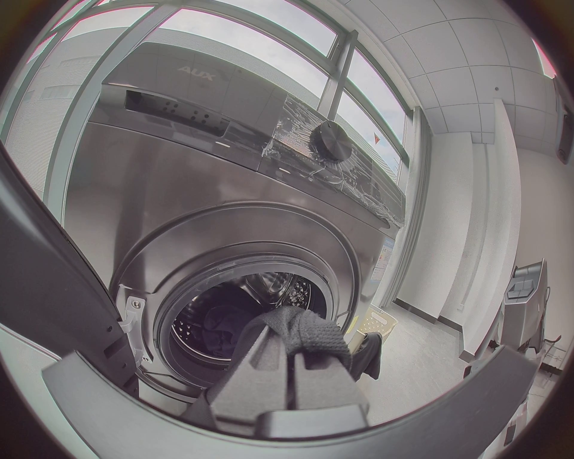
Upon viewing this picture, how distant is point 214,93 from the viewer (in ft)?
0.382

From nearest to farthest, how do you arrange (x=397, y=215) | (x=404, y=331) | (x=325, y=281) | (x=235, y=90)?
(x=235, y=90) < (x=325, y=281) < (x=397, y=215) < (x=404, y=331)

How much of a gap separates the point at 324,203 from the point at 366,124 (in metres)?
1.664

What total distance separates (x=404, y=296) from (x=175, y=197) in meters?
2.654

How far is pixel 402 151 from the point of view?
5.307ft

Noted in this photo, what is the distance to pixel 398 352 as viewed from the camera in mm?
821

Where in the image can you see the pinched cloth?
(305, 331)

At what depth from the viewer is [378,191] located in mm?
262

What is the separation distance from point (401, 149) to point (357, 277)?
2192mm

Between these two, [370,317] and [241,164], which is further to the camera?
[370,317]

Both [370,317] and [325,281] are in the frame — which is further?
[370,317]

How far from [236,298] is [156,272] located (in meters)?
0.382

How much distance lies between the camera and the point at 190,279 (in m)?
0.158

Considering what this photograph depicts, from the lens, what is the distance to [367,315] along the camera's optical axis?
2.632ft

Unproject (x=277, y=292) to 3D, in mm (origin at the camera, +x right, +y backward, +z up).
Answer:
(-36, -585, -247)

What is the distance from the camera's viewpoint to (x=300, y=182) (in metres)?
0.187

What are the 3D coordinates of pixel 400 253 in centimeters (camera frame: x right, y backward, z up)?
(132.6, -154.9, -28.0)

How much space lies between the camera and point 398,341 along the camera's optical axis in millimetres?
969
